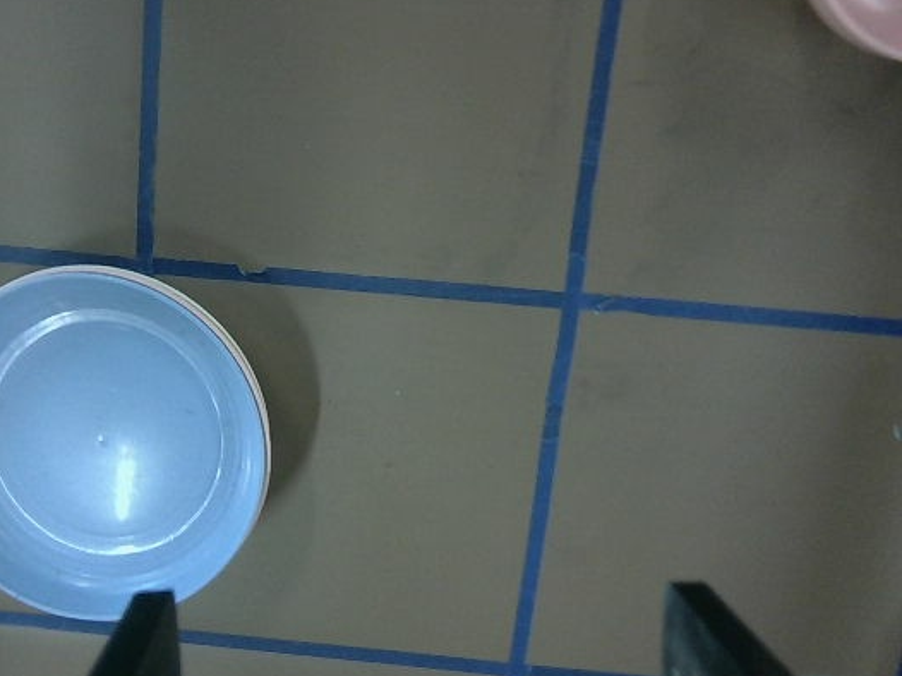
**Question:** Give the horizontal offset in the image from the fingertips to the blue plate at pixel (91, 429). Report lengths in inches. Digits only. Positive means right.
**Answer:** -6.8

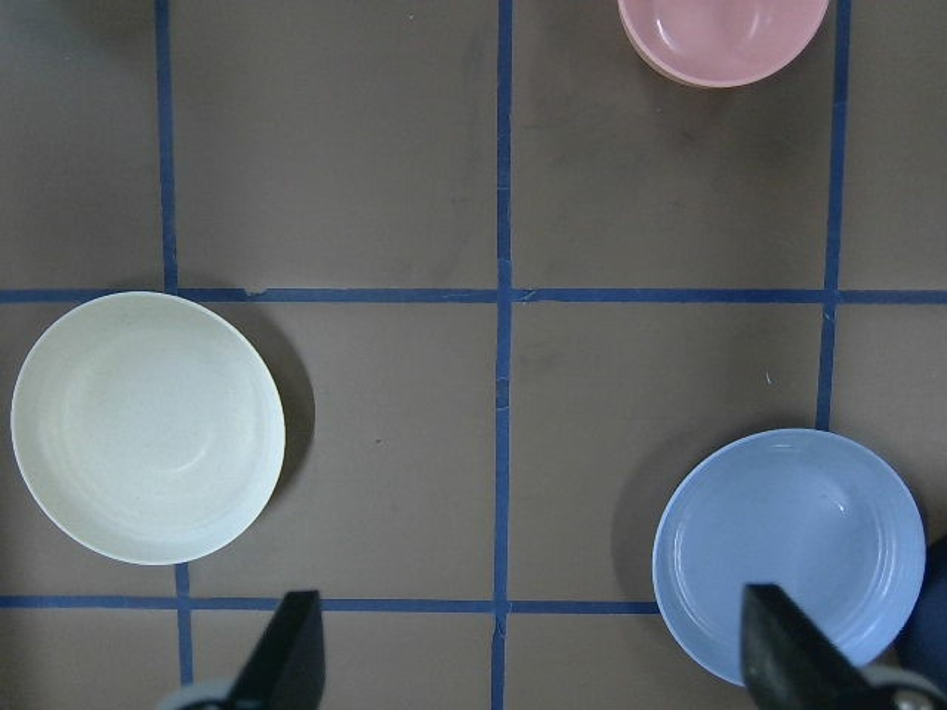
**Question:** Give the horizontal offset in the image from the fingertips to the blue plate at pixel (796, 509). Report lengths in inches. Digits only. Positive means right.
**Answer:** +8.9

